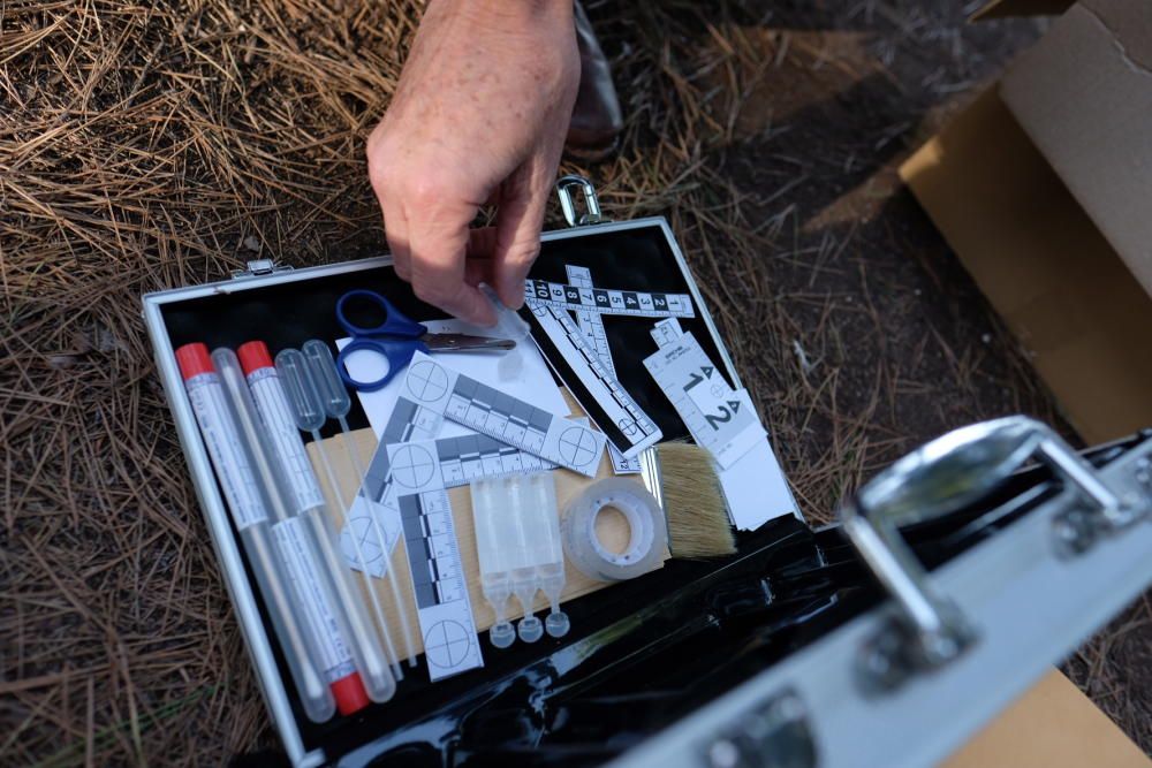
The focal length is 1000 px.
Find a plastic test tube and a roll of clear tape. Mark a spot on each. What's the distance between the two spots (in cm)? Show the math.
Plastic test tube: at (252, 523), depth ≈ 40.6 cm
Roll of clear tape: at (637, 537), depth ≈ 47.4 cm
Difference in the image plane ≈ 16.2 cm
Depth difference = 47.4 - 40.6 = 6.8 cm
Straight-line distance = sqrt(difference in the image plane^2 + depth difference^2) = sqrt(16.2^2 + 6.8^2) = 17.6 cm
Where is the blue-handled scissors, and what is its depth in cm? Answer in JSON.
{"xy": [396, 340], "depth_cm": 47.6}
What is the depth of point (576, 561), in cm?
46.3
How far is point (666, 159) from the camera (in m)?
0.666
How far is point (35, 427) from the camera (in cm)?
43.9
